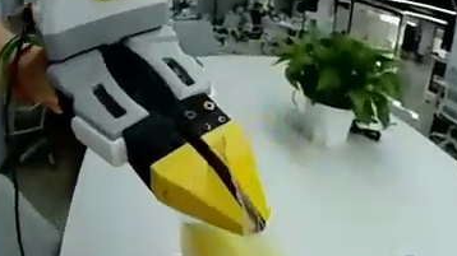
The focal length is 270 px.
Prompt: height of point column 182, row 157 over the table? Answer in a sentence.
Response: Measured up from the table, point column 182, row 157 is at 29.4 cm.

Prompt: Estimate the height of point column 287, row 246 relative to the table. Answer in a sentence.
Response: Measured up from the table, point column 287, row 246 is at 0.0 cm.

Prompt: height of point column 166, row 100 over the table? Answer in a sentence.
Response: Point column 166, row 100 is 30.9 cm above the table.

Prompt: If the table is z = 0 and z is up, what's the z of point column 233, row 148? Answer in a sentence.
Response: Measured up from the table, point column 233, row 148 is at 29.4 cm.

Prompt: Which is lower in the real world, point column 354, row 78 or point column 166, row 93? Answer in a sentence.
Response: The one that's lower is point column 354, row 78.

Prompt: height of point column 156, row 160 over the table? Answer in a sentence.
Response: Point column 156, row 160 is 29.4 cm above the table.

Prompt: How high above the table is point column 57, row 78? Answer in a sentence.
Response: Measured up from the table, point column 57, row 78 is at 32.3 cm.

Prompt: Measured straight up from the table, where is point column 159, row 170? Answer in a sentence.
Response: Relative to the table, the height of point column 159, row 170 is 29.2 cm.

